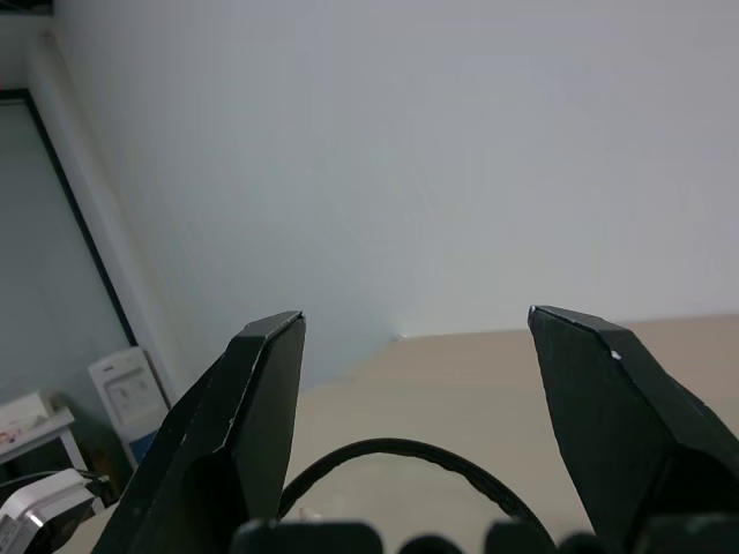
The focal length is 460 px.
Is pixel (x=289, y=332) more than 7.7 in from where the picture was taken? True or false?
false

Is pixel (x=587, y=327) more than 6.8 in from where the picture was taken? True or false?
false

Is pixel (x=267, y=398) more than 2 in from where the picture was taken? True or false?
true

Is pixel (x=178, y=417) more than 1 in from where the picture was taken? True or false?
true

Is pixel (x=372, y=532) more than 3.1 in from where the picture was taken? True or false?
false

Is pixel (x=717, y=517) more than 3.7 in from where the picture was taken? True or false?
false

